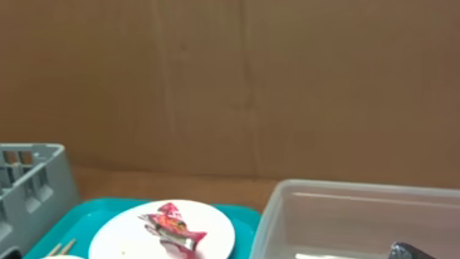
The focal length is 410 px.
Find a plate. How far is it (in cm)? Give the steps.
Pixel: (130, 254)
Edge pixels: (92, 242), (234, 242)
Size in pixels = 234 − 92 = 142 px
True size ≈ 18.4 cm
Depth = focal length × true size / size in pixels = 410 × 18.4 / 142 = 53.1 cm
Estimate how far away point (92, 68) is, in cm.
73.4
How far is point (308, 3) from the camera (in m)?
0.561
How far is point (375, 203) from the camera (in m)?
0.432
